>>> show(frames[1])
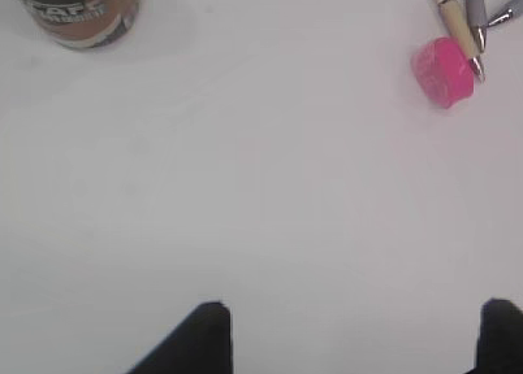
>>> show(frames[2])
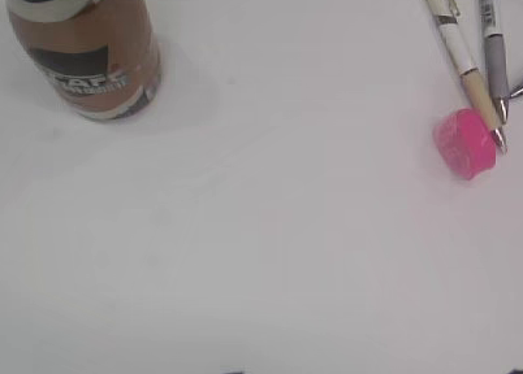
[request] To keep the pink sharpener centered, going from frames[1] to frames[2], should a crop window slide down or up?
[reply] down
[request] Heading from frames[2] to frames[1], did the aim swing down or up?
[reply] down
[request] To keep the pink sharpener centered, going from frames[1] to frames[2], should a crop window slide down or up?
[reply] down
